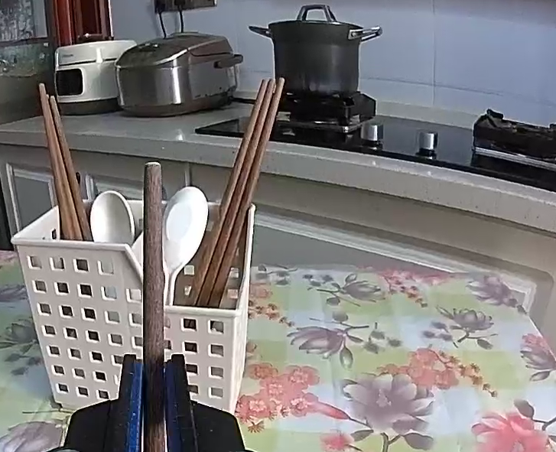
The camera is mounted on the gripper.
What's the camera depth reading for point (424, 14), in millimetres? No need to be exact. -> The distance between the camera and point (424, 14) comes out to 1118 mm.
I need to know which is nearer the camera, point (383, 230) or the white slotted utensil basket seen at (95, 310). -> Checking point (383, 230) against the white slotted utensil basket seen at (95, 310), the one with less depth is the white slotted utensil basket seen at (95, 310).
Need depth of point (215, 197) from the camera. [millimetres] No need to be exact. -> Judging by eye, point (215, 197) is 901 mm from the camera.
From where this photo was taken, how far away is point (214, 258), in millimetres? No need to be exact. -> Point (214, 258) sits 328 mm from the camera.
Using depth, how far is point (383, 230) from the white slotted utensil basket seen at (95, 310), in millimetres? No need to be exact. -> Point (383, 230) and the white slotted utensil basket seen at (95, 310) sit about 559 mm from each other.
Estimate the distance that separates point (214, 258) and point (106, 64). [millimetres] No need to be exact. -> The segment joining point (214, 258) and point (106, 64) has a length of 1152 mm.
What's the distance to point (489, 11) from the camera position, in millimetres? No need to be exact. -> The distance between the lens and point (489, 11) is 1034 mm.
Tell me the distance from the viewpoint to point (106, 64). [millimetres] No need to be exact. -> Seen from the camera, point (106, 64) lies at a depth of 1267 mm.
